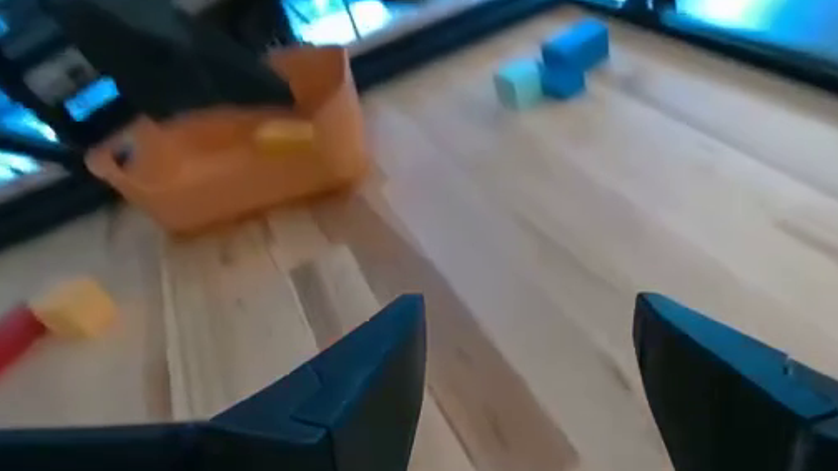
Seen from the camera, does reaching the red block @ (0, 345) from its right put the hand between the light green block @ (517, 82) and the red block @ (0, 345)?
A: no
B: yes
B
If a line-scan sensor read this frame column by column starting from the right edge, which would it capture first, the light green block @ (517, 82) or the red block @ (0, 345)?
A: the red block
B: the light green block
B
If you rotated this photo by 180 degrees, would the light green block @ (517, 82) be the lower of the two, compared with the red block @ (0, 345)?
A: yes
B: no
A
